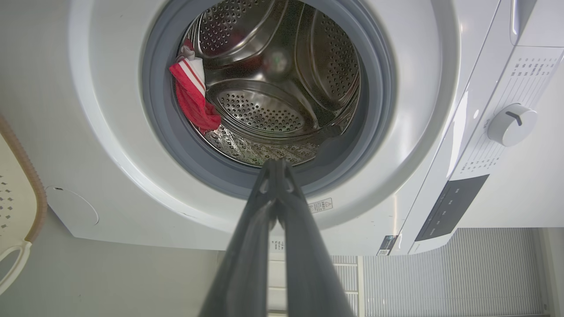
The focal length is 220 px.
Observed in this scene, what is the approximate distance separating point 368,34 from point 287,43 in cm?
38.8

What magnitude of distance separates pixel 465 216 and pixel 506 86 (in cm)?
26.4

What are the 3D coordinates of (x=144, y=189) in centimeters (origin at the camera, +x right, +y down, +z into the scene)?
(-23.4, 6.2, 37.1)

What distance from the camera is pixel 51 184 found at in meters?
0.380

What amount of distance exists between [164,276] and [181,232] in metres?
0.653

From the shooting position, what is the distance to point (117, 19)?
25.1 cm

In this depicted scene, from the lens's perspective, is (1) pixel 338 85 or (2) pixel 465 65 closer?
(2) pixel 465 65

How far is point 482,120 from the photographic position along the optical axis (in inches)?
11.23

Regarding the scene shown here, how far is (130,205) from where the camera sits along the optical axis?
15.58 inches

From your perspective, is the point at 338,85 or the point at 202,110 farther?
the point at 338,85

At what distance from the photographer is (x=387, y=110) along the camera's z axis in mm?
292

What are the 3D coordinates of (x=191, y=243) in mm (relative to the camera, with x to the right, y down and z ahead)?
(-186, 187, 448)

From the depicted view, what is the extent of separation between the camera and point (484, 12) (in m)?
0.218

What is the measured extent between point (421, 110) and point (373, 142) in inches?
2.97

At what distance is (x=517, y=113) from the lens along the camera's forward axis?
26.4 cm

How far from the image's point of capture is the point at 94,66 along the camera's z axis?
0.280 metres

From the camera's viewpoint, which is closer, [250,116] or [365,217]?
[365,217]

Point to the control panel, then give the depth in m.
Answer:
(450,207), 0.379 m
